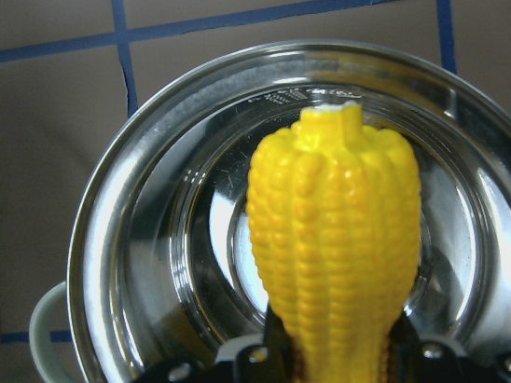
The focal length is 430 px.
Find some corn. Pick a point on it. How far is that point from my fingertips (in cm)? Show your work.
Where the fingertips would meet: pixel (332, 316), depth: about 16.0 cm
Corn: pixel (334, 200), depth: about 12.0 cm
Ahead = object depth - fingertip depth = 12.0 - 16.0 = -4.0 cm
Right of the fingertips: about -0.3 cm
Down from the fingertips: about -4.7 cm
Total distance = sqrt(ahead^2 + right^2 + down^2) = sqrt((-4.0)^2 + (-0.3)^2 + (-4.7)^2) = 6.2 cm
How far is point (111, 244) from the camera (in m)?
0.21
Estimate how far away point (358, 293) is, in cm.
12.7
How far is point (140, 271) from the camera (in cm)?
23.7
